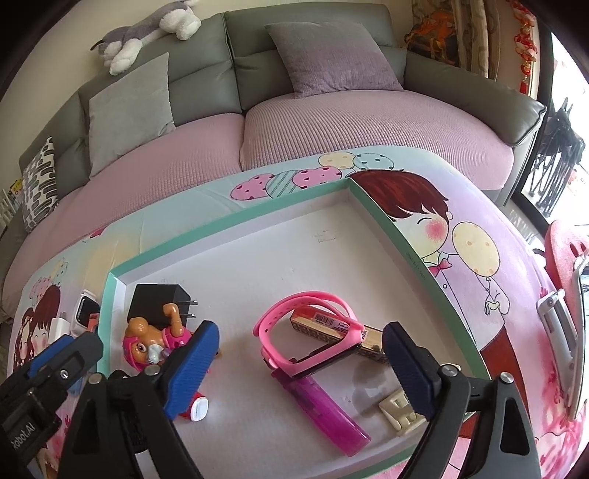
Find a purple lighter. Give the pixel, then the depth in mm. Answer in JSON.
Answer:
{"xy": [324, 416], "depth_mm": 119}

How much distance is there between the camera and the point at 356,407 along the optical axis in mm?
126

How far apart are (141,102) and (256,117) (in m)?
0.454

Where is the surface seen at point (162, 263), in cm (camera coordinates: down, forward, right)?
(0.4, 21.6, -14.8)

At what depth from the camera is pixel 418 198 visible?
8.97 inches

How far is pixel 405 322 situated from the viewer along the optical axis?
0.155 m

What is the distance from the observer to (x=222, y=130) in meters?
0.536

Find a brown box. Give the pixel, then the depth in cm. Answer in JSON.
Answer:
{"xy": [331, 327], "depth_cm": 14.2}

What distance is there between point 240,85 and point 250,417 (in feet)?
3.181

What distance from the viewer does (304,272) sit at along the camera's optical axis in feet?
0.641

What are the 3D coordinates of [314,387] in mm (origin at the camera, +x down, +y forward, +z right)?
(82, 131, 11)

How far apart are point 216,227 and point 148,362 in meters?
0.141

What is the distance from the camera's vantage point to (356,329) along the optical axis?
120 millimetres

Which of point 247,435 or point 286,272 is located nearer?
point 247,435

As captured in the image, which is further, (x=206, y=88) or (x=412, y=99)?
(x=206, y=88)

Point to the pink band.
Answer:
(305, 331)

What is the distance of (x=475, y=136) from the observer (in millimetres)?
396

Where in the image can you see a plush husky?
(147, 33)

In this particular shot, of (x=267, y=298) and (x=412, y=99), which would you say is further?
(x=412, y=99)

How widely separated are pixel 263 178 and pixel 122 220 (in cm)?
26.9

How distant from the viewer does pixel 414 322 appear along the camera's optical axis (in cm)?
15.4
